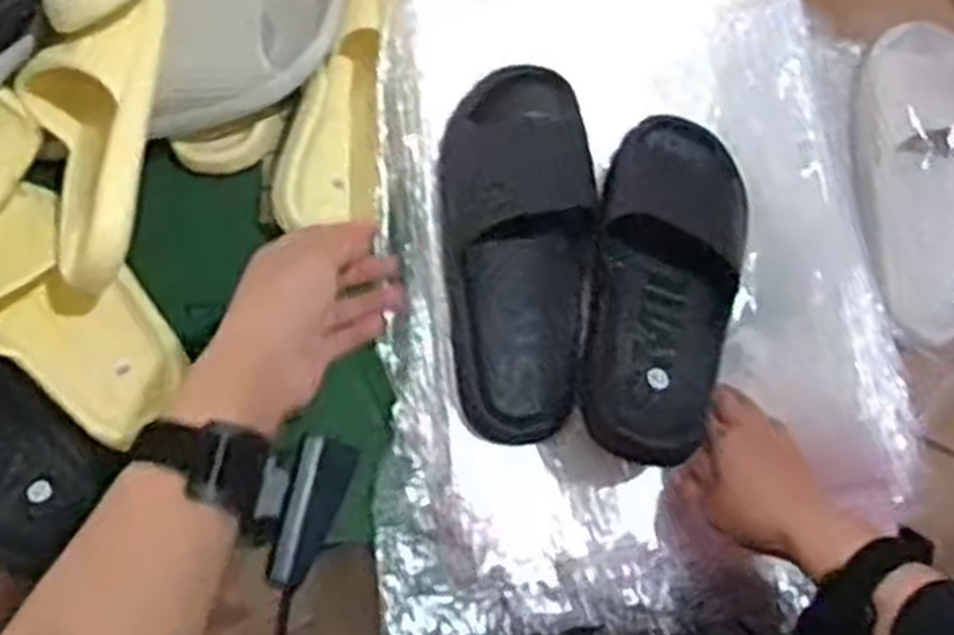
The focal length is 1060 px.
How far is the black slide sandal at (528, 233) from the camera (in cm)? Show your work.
Opposite edges: (517, 65), (517, 446)
Actual span ≈ 26.9 cm
Apparent span = 446 - 65 = 381 px
Distance from the camera = focal length × actual span / apparent span = 1060 × 26.9 / 381 = 74.8 cm
